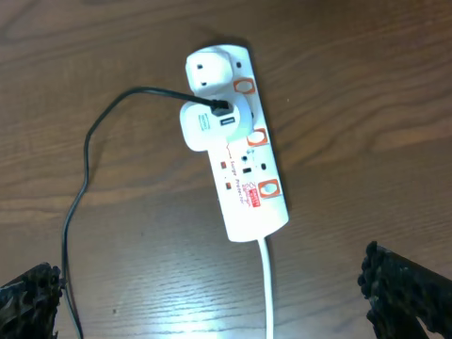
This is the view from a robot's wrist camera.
> What is the projected distance from the fingertips to the socket near (244, 164) along the approach direction in meters? Number only.
0.217
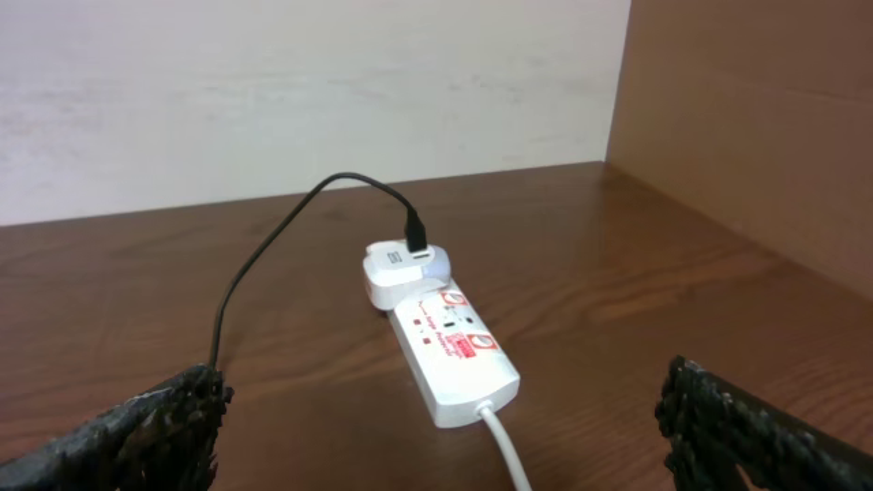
> What is the projected distance from the fingertips to the socket near (450, 347) along the approach direction in meters? Number only.
0.181
